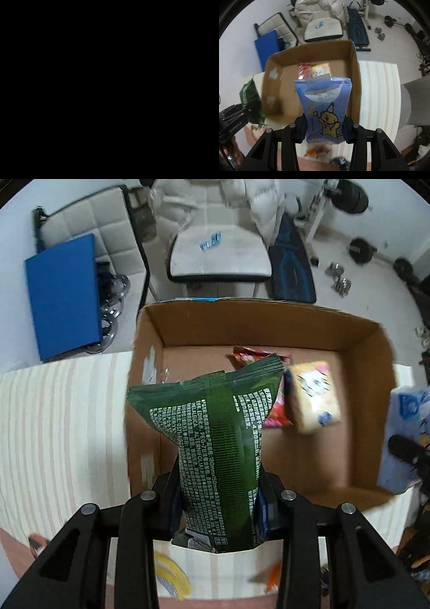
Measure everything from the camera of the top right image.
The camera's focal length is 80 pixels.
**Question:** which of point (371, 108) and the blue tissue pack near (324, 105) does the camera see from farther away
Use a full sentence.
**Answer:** Between point (371, 108) and the blue tissue pack near (324, 105), the one lying at greater depth is point (371, 108).

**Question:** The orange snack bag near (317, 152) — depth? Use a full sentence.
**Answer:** The camera is separated from the orange snack bag near (317, 152) by 28.0 cm.

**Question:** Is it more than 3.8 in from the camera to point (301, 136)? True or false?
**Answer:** False

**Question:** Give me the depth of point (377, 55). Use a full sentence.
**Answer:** Point (377, 55) lies at roughly 91.9 cm from the camera.

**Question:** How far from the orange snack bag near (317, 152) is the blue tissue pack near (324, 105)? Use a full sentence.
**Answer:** The Euclidean distance from the blue tissue pack near (324, 105) to the orange snack bag near (317, 152) measures 33.2 cm.

